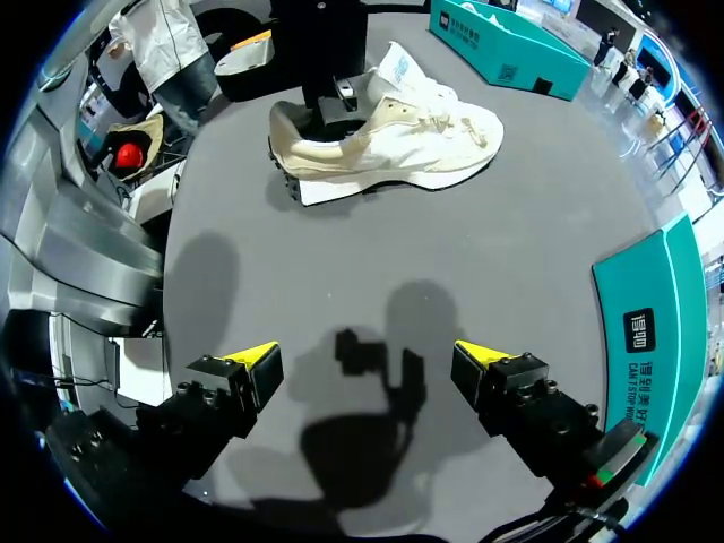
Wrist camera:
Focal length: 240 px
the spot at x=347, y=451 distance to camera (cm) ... 19.1
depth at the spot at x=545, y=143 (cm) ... 29.8
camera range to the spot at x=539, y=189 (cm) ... 27.0
